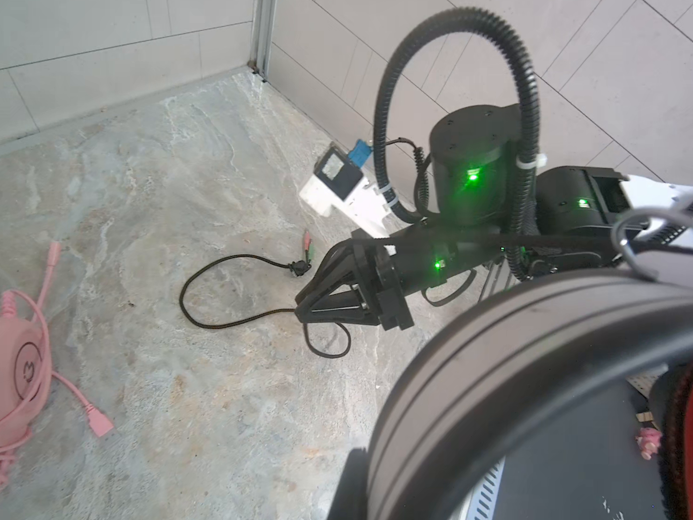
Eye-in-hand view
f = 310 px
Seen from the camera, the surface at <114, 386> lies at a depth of 0.372 meters.
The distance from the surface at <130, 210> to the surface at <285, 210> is 0.229 meters.
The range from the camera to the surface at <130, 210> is 0.494 meters.
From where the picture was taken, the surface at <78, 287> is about 0.417 meters away.
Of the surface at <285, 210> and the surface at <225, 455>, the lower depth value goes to the surface at <225, 455>.
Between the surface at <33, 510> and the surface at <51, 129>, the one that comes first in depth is the surface at <33, 510>.
